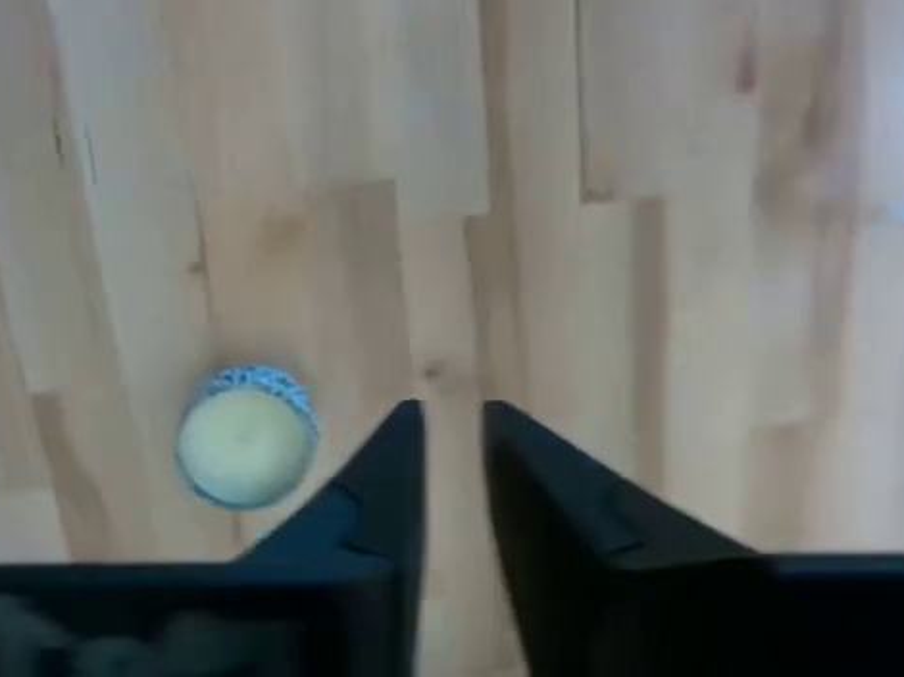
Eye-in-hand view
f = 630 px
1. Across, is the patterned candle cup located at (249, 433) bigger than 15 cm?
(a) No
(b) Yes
(a)
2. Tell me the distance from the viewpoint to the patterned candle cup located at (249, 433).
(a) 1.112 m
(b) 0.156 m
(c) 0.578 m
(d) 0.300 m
(d)
